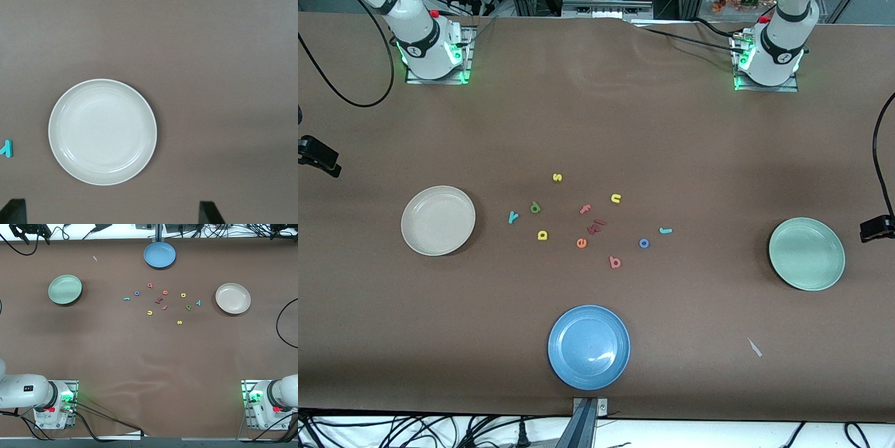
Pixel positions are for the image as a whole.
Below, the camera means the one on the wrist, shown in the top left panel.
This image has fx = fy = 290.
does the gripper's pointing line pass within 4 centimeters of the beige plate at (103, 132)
No

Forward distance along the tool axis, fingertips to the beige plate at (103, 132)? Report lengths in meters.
Roughly 0.387 meters

